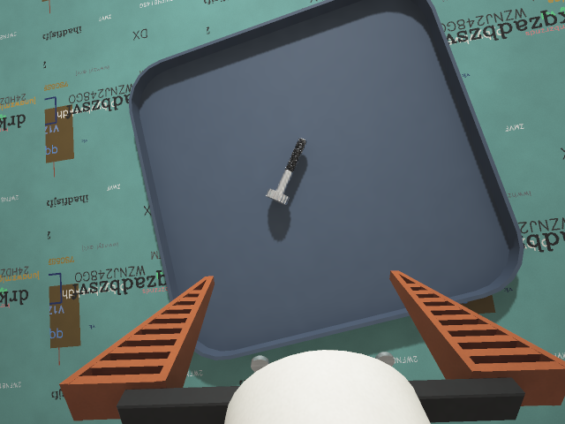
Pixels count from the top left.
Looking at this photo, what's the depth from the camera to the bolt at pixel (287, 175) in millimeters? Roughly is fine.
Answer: 237 millimetres
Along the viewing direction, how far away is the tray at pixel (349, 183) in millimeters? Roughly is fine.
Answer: 243 millimetres
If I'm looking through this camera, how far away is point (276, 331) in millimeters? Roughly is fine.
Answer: 239 millimetres
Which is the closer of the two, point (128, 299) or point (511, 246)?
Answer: Point (511, 246)
